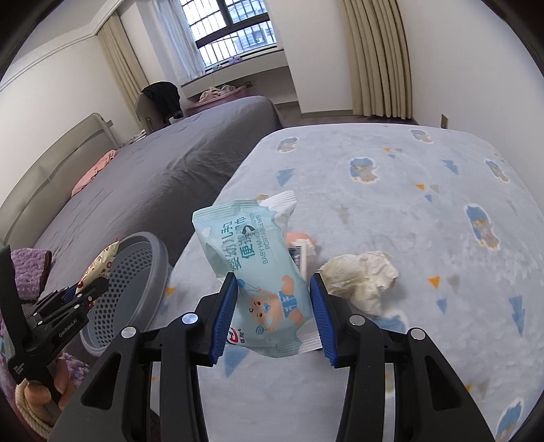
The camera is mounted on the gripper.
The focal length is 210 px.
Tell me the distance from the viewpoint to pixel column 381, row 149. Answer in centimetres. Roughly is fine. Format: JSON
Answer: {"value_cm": 37}
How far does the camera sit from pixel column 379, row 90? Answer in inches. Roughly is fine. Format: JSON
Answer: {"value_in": 49}
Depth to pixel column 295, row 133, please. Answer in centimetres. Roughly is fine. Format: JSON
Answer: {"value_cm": 52}
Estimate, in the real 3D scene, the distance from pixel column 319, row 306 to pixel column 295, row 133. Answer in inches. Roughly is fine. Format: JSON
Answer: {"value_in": 21}
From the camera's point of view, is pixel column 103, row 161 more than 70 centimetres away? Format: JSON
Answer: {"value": true}
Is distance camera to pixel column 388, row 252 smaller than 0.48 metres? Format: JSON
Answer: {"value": true}
